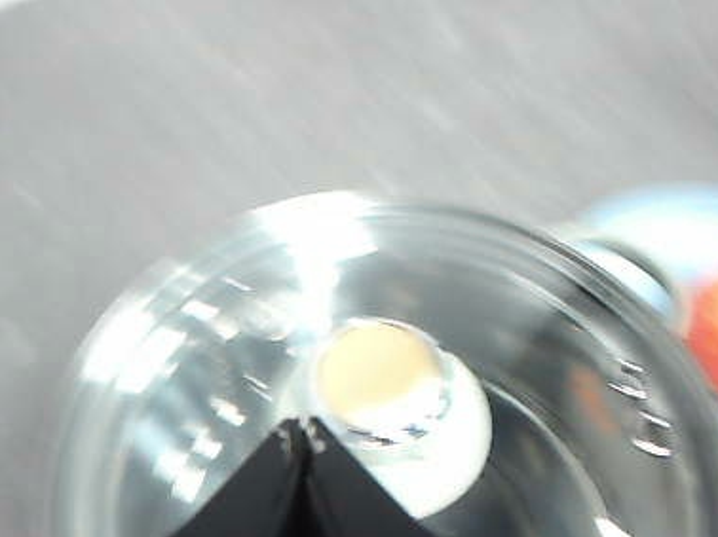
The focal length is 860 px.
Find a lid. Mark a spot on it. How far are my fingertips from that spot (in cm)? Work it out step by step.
Where the fingertips would meet: pixel (300, 446), depth ≈ 13.3 cm
Lid: pixel (597, 503), depth ≈ 35.1 cm
Ahead = object depth - fingertip depth = 35.1 - 13.3 = 21.8 cm
Right of the fingertips ≈ 12.0 cm
Down from the fingertips ≈ 6.7 cm
Straight-line distance = √(ahead² + right² + down²) = √(21.8² + 12.0² + 6.7²) = 25.8 cm
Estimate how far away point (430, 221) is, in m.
0.369
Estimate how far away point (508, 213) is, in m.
0.543
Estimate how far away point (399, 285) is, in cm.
37.9
